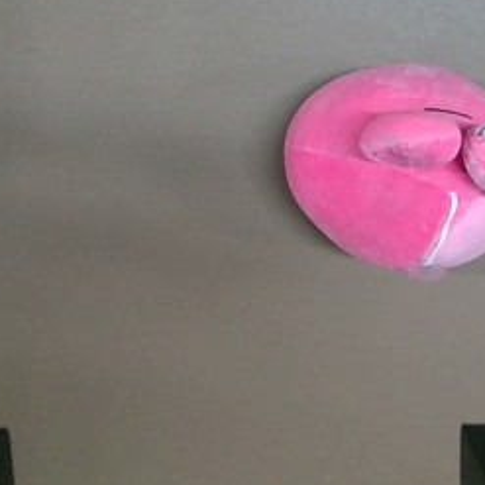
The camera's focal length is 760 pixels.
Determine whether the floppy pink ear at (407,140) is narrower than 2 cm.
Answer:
nope
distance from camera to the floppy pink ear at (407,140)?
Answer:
The camera is separated from the floppy pink ear at (407,140) by 45.3 cm.
